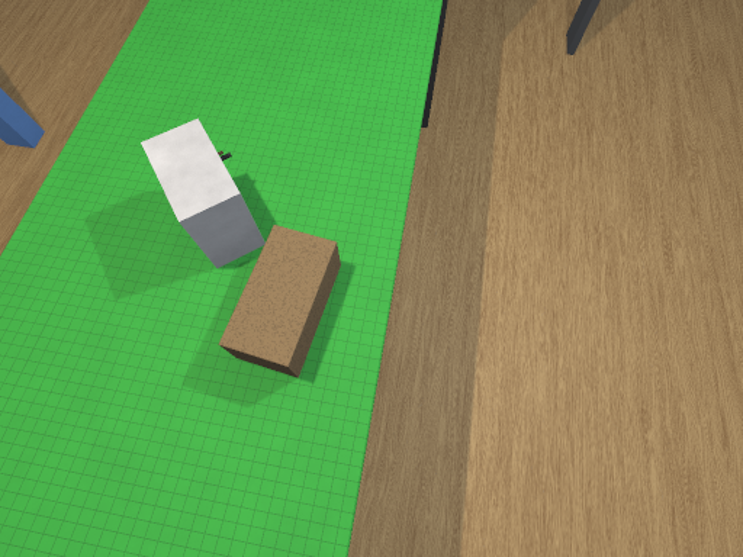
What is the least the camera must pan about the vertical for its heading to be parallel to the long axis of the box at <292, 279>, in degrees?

18

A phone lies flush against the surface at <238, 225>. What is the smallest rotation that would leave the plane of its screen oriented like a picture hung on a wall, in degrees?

0

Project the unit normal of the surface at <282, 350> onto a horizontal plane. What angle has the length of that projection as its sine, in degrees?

0

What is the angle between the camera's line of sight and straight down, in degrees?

23

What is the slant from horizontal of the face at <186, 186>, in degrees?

0

